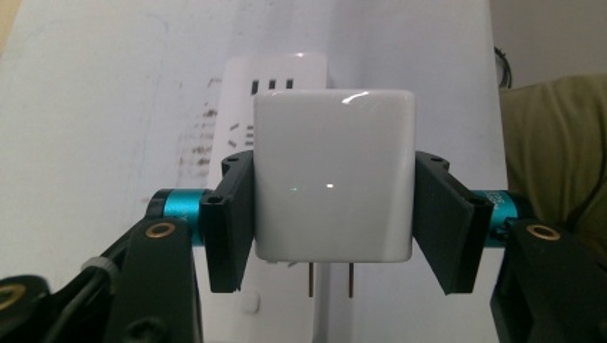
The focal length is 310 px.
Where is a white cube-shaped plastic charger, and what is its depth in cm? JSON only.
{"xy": [335, 133], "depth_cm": 8.8}
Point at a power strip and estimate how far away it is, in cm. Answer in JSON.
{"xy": [268, 315], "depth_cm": 19.9}
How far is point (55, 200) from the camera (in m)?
0.285
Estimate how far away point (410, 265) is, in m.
0.220
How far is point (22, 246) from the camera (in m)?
0.278
